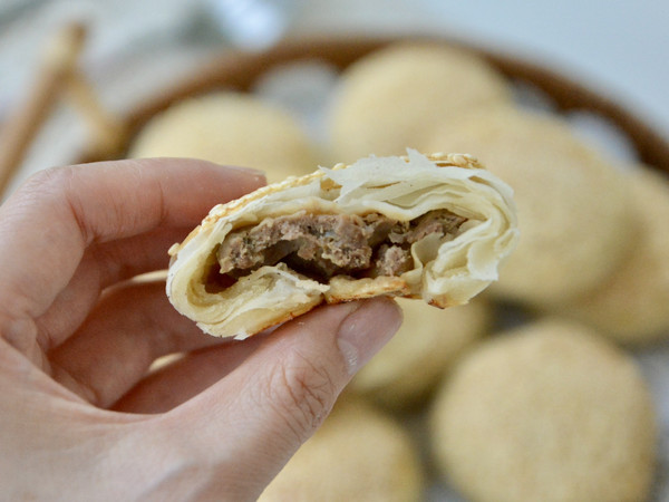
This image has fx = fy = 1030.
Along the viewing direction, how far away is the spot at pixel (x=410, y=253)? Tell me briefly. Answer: Along the camera's viewing axis, the spot at pixel (x=410, y=253) is 21.6 cm out.
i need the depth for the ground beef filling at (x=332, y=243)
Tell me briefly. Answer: In camera coordinates, the ground beef filling at (x=332, y=243) has a depth of 21.2 cm.
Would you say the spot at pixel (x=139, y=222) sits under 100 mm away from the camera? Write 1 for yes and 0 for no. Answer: 0
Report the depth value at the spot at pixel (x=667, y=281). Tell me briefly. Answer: From the viewpoint of this photo, the spot at pixel (x=667, y=281) is 31.7 cm away.
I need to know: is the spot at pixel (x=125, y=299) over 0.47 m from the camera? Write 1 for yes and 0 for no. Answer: 0
